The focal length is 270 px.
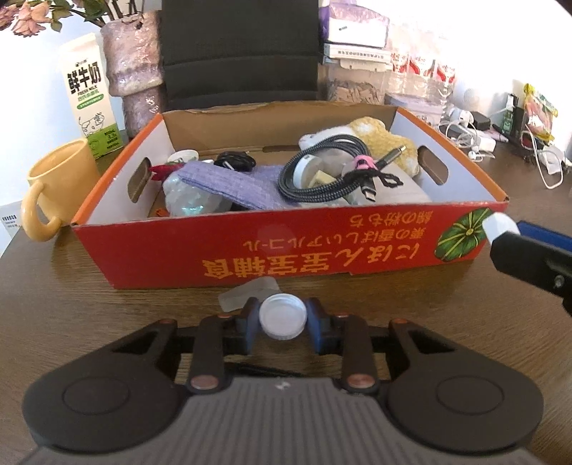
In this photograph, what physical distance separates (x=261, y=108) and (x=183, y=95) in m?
0.181

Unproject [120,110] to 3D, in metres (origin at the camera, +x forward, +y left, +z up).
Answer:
(0.413, 0.326, 0.256)

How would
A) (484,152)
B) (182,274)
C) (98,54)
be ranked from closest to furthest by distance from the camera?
(182,274) → (98,54) → (484,152)

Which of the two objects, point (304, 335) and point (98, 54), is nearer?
point (304, 335)

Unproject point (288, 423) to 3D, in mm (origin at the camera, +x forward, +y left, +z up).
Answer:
(44, -1, -37)

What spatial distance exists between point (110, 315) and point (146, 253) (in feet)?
0.231

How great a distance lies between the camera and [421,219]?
15.9cm

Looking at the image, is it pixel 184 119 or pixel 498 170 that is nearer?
pixel 184 119

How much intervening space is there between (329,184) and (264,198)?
0.185ft

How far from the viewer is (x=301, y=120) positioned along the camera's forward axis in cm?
32.7

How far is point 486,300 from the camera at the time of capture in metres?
0.176

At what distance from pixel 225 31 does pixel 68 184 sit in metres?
0.319

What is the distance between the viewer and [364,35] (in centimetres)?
31.1

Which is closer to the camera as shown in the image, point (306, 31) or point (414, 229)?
point (414, 229)

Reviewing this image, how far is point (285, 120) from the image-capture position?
12.84 inches

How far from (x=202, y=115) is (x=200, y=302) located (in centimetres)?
24.6

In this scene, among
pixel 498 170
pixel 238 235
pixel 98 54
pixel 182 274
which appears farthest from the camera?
pixel 498 170

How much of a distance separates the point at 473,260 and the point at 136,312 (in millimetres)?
297

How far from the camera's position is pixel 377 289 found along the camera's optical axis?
18.9cm

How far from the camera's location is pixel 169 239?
5.91 inches

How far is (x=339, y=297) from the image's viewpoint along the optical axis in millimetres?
185

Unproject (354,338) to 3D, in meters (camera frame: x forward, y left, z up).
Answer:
(0.084, -0.024, -0.034)

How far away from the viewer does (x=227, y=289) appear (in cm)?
18.9
